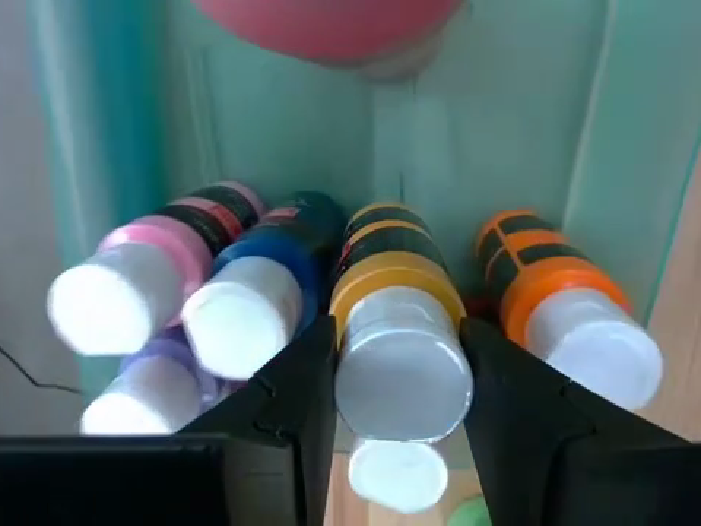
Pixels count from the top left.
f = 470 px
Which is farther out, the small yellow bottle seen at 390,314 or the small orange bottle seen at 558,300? My answer is the small orange bottle.
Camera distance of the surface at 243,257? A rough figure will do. The depth is 13 cm.
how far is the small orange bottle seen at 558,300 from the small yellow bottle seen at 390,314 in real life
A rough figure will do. That's roughly 5 cm.
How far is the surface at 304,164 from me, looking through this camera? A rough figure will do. Around 20 cm.
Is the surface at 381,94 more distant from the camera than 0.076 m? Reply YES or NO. YES
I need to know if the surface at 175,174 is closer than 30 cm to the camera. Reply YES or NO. YES
